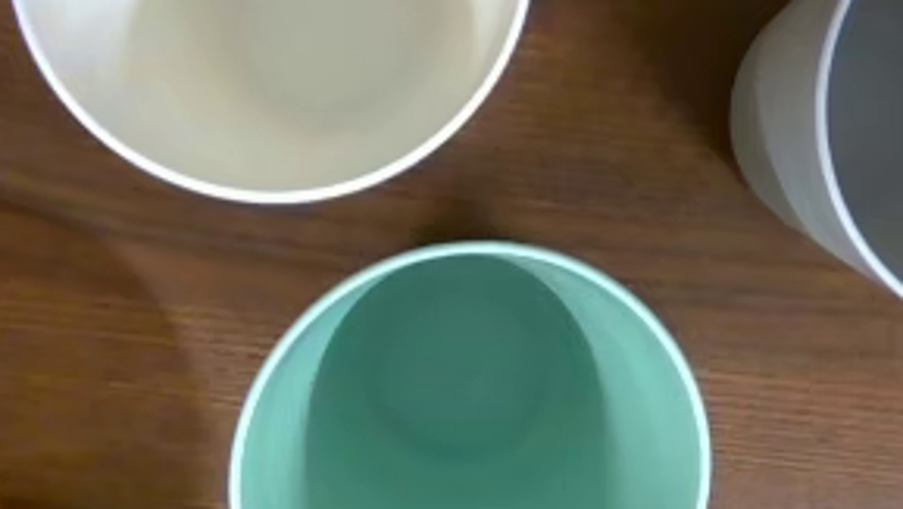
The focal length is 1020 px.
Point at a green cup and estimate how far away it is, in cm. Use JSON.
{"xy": [470, 448], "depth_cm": 24.5}
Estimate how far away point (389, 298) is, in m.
0.238
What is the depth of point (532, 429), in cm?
24.4
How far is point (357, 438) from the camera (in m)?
0.233
